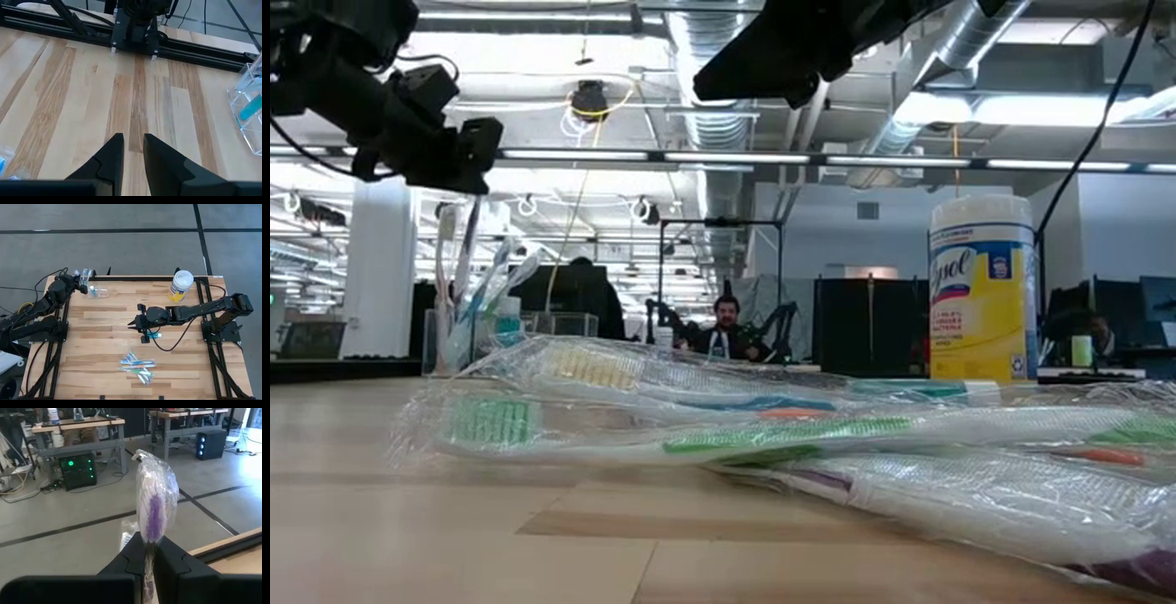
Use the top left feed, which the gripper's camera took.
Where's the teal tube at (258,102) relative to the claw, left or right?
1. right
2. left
1. right
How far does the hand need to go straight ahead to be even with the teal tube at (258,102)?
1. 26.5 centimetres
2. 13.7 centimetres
1. 26.5 centimetres
